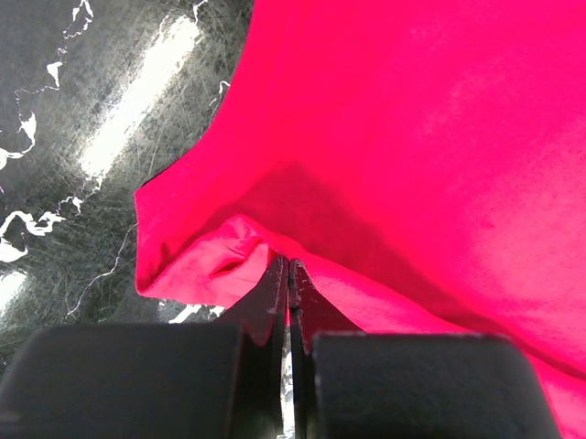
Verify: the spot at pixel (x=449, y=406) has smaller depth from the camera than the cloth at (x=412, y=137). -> Yes
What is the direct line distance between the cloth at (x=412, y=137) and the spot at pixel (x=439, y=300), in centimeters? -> 13.1 cm
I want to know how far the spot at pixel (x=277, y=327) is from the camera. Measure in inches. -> 3.2 in
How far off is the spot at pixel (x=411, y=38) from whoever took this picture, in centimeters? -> 18.0 cm
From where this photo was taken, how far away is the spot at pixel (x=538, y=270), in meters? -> 0.262 m
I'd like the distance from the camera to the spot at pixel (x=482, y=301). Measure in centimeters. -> 27.3 cm
